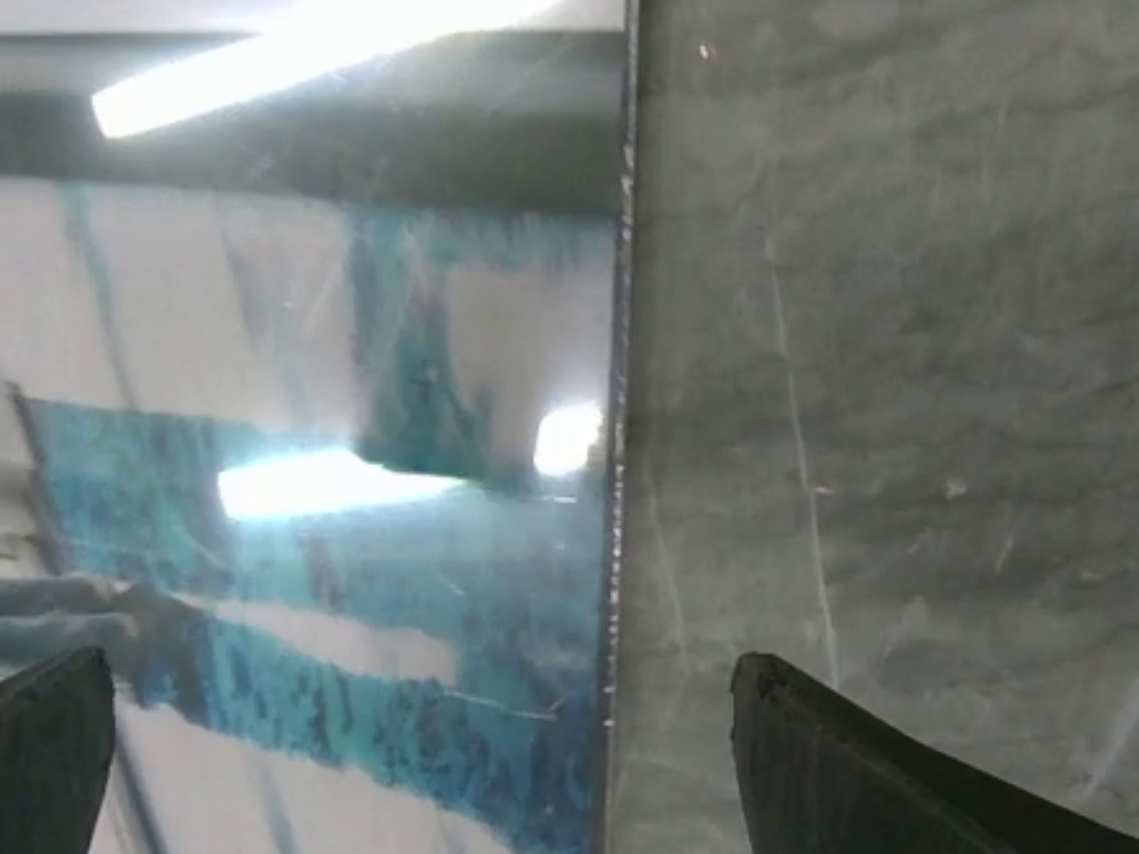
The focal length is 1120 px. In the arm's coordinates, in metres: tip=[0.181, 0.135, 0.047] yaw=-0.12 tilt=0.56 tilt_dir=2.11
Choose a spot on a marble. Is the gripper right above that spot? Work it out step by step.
Marble: pixel (1078, 326)
Where the gripper would land: (508, 553)
Error right in the picture ~ 0.074 m
Error up in the picture ~ 0.043 m
Picture right, in the arm's axes = (cos(yaw), sin(yaw)) = (cos(-0.12), sin(-0.12)) = (0.993, -0.120)
Picture up, in the arm's axes = (-sin(yaw), cos(yaw)) = (0.120, 0.993)
Move = error right * picture right + error up * picture up = 0.074 * (0.993, -0.120) + 0.043 * (0.120, 0.993) = (0.079, 0.034) m
New position = tip + move = (0.181, 0.135) + (0.079, 0.034) = (0.260, 0.169) m
Length of the move = sqrt(0.079**2 + 0.034**2) = 0.086 m
Lined up (within 0.02 m)? 0.086 >= 0.02, so no
